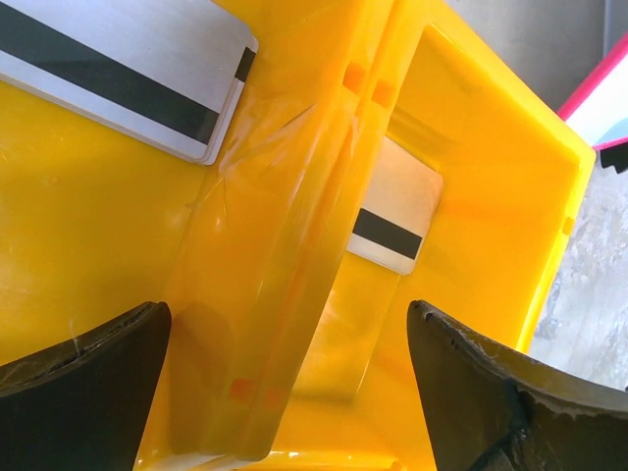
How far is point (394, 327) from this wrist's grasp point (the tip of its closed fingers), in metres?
0.083

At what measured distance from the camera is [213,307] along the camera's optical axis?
12.3cm

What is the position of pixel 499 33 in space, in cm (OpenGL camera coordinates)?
(10.8, 11.7, -24.6)

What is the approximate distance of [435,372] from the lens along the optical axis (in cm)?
11.6

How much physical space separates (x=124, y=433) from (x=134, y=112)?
0.094 meters

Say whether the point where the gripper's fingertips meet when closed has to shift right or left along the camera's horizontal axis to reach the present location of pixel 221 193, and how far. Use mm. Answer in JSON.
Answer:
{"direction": "left", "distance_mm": 21}

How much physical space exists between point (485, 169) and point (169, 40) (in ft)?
0.463

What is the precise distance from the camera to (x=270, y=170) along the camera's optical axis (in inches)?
4.69

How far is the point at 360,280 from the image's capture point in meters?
0.203

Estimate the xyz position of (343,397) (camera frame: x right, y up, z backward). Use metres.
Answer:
(0.015, -0.082, -0.212)

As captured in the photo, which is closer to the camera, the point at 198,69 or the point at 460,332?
the point at 460,332

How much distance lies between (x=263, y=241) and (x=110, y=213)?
67mm

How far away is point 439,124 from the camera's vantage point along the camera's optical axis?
0.589ft

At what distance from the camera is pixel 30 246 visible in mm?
134

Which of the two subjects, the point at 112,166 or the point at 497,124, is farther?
the point at 497,124

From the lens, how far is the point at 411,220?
0.657ft

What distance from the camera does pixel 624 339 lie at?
397mm

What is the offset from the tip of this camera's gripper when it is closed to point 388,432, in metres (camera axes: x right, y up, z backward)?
(0.045, -0.068, -0.054)

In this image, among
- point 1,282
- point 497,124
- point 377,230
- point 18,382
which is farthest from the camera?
point 377,230

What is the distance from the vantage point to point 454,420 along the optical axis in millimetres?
102

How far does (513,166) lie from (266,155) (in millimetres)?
119

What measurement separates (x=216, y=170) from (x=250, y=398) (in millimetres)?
78

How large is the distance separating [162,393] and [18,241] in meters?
0.067

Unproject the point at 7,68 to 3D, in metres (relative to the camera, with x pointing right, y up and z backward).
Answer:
(-0.085, 0.046, -0.114)

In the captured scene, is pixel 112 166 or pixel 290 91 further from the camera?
pixel 112 166

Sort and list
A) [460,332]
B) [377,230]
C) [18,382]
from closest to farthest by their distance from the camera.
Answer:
[18,382]
[460,332]
[377,230]

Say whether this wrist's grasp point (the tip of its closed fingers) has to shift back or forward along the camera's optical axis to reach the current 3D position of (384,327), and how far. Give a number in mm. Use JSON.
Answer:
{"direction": "forward", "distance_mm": 68}
